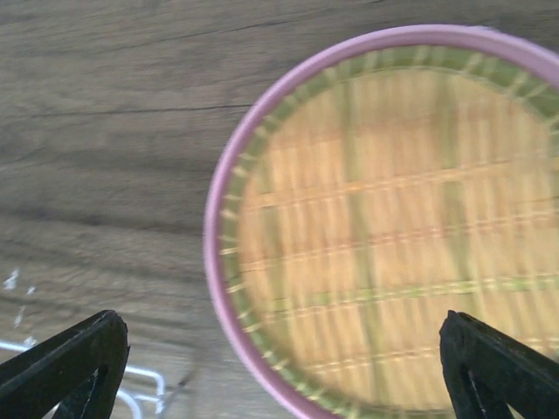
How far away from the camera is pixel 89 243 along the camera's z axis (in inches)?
8.99

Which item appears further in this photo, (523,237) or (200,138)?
(200,138)

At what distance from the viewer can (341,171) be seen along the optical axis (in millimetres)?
174

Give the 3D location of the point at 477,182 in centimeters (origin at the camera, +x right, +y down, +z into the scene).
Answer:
(9.6, -1.3, 16.2)

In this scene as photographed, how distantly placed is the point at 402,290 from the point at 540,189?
7.8 centimetres

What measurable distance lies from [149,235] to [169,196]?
28 millimetres

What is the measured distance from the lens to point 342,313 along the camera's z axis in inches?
6.74

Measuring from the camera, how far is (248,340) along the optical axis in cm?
16.7

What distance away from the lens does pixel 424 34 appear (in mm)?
155

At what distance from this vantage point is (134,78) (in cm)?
22.4

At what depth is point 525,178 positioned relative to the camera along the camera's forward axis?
6.14 inches

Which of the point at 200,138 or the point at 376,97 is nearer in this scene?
the point at 376,97

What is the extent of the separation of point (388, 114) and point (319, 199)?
2.11 inches

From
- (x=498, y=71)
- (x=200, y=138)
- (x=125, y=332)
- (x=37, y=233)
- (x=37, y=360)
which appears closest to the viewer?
(x=37, y=360)

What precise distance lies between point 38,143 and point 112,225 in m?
0.082

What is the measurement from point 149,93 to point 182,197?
2.85 inches

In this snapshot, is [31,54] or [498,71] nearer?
[498,71]

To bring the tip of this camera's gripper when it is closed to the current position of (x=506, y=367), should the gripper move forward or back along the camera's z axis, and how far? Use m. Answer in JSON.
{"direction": "back", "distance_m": 0.028}

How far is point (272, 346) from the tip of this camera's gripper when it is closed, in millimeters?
79

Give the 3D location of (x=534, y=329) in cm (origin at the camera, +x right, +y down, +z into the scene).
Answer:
(11.7, 5.4, 15.3)

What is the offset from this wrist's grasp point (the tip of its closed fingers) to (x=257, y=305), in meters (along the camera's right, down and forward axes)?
(-0.012, 0.014, 0.075)

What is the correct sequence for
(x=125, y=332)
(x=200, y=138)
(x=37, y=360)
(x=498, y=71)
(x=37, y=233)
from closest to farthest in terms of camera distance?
(x=37, y=360)
(x=125, y=332)
(x=498, y=71)
(x=200, y=138)
(x=37, y=233)

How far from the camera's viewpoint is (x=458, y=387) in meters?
0.084

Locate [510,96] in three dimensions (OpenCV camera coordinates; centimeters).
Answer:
(10.5, -5.1, 15.3)

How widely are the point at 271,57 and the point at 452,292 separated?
6.55 inches

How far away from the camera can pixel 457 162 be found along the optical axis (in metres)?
0.164

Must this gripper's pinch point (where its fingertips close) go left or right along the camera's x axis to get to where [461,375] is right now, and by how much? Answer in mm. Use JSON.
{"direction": "right", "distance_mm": 44}
